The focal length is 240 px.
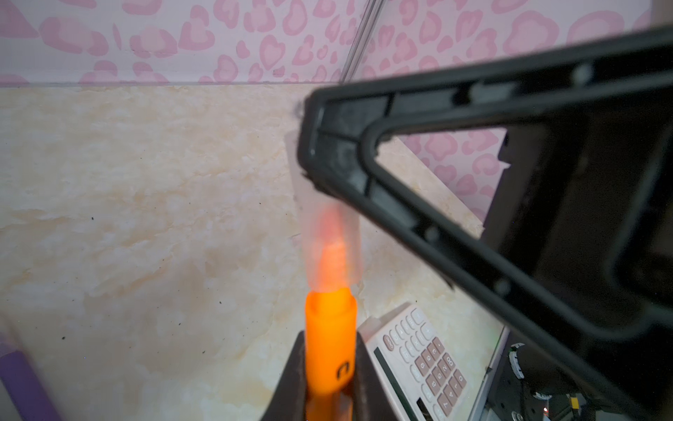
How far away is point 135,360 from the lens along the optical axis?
0.225m

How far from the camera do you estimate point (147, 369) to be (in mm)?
224

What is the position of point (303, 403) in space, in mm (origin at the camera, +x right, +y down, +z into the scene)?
(-7, 52, 67)

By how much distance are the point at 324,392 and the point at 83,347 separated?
278 mm

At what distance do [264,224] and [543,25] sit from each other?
654 mm

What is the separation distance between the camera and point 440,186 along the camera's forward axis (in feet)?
2.031

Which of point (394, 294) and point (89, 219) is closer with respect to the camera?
point (89, 219)

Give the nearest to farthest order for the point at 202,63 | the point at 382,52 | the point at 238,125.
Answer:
the point at 238,125, the point at 202,63, the point at 382,52

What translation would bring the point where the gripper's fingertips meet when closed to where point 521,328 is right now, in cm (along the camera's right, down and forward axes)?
(3.6, -3.1, -5.1)

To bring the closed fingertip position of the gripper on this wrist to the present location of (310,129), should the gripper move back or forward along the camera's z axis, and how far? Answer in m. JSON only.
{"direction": "back", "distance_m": 0.049}

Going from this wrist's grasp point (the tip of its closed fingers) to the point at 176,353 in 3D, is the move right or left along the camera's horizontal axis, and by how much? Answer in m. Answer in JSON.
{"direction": "left", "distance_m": 0.153}

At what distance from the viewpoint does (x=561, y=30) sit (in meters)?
0.457

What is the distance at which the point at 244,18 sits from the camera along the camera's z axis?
0.503 m

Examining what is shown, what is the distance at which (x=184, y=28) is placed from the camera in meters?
0.450

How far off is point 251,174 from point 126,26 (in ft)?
1.025

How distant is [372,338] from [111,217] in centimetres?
35.1

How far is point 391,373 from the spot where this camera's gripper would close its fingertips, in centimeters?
23.6

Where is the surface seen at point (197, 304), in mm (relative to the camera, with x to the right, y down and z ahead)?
(-149, 101, 270)

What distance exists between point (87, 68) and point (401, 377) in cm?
66.1

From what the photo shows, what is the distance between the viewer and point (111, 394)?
20.7cm

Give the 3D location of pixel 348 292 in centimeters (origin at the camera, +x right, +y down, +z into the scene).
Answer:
(0.6, 2.2, 6.7)

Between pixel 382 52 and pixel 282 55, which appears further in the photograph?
pixel 382 52

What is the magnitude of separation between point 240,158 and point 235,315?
25.4 cm

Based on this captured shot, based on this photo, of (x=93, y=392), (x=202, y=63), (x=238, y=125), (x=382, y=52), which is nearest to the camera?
(x=93, y=392)

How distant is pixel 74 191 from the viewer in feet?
0.956

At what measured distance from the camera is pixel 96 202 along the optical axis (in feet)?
0.962

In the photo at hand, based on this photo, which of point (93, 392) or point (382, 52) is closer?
point (93, 392)
